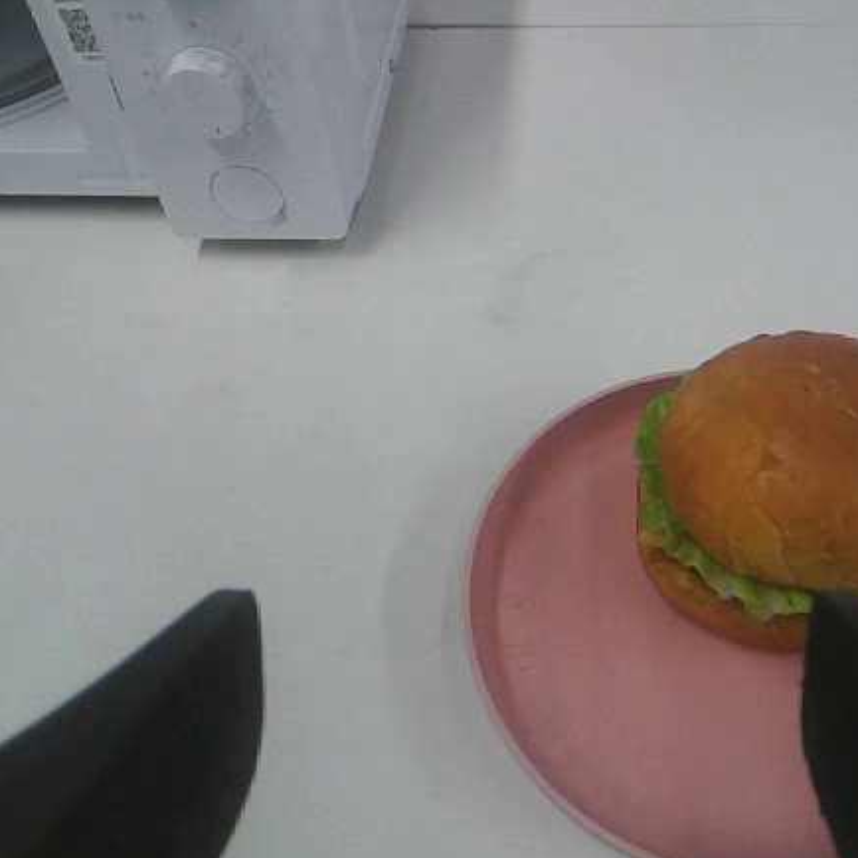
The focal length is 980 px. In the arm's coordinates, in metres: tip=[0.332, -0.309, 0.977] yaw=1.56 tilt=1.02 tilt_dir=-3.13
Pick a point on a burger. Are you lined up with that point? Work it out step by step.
Burger: pixel (803, 479)
Where the gripper would land if it went straight down: below the picture
Gap right in the picture ≈ 0.083 m
Gap up in the picture ≈ 0.117 m
Picture right, in the arm's axes = (cos(yaw), sin(yaw)) = (cos(1.56), sin(1.56)) = (0.011, 1.000)
Picture up, in the arm's axes = (-sin(yaw), cos(yaw)) = (-1.000, 0.011)
Move = gap right × picture right + gap up × picture up = 0.083 × (0.011, 1.000) + 0.117 × (-1.000, 0.011) = (-0.116, 0.084) m
Goal = tip + move = (0.332, -0.309) + (-0.116, 0.084) = (0.216, -0.225) m
Length of the move = √((-0.116)² + 0.084²) = 0.143 m
Lined up (within 0.02 m)? 0.143 ≥ 0.02, so no
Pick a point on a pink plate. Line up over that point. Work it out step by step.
Pink plate: pixel (576, 657)
Where the gripper would land if it went straight down: below the picture
Gap right in the picture ≈ 0.015 m
Gap up in the picture ≈ 0.101 m
Picture right, in the arm's axes = (cos(yaw), sin(yaw)) = (cos(1.56), sin(1.56)) = (0.011, 1.000)
Picture up, in the arm's axes = (-sin(yaw), cos(yaw)) = (-1.000, 0.011)
Move = gap right × picture right + gap up × picture up = 0.015 × (0.011, 1.000) + 0.101 × (-1.000, 0.011) = (-0.101, 0.016) m
Goal = tip + move = (0.332, -0.309) + (-0.101, 0.016) = (0.231, -0.293) m
Length of the move = √((-0.101)² + 0.016²) = 0.102 m
Lined up to begin with (within 0.02 m)? 0.102 ≥ 0.02, so no
